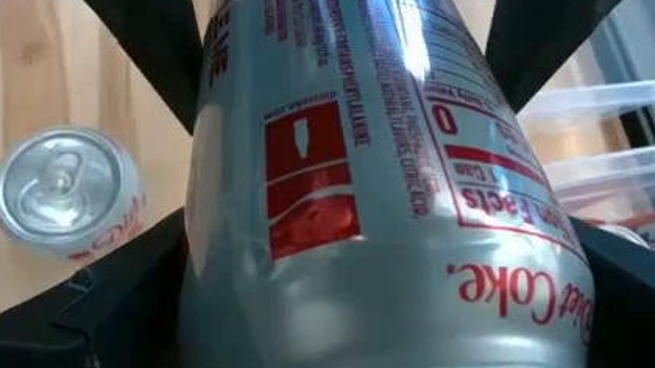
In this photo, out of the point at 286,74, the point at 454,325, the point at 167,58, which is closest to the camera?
the point at 454,325

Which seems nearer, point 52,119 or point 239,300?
point 239,300

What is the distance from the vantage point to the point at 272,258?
6.4 centimetres

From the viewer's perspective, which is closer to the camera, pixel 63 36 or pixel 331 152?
pixel 331 152

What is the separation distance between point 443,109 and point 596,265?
3.9 centimetres

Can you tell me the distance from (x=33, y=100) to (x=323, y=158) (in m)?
0.353

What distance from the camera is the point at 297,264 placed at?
2.46 inches

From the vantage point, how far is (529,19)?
111 millimetres

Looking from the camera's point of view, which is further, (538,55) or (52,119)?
(52,119)

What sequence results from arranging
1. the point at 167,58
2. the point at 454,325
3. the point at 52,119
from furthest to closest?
the point at 52,119, the point at 167,58, the point at 454,325

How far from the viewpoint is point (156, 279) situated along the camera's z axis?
81 millimetres

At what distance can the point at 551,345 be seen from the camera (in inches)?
2.46

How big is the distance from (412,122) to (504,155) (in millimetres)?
15

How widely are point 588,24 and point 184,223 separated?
0.300ft

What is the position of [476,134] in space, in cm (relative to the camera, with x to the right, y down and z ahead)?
(2.2, -0.7, 7.3)

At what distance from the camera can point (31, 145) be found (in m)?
0.229

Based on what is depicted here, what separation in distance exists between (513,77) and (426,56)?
0.049 m

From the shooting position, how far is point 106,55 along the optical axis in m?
0.368

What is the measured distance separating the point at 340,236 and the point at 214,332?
2.1 centimetres

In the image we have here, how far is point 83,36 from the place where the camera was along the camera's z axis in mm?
367

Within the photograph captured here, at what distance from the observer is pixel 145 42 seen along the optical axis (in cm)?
9.8

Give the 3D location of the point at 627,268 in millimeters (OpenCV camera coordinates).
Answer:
(47, 13, 80)

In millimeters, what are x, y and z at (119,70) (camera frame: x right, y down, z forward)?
(-153, -83, 367)
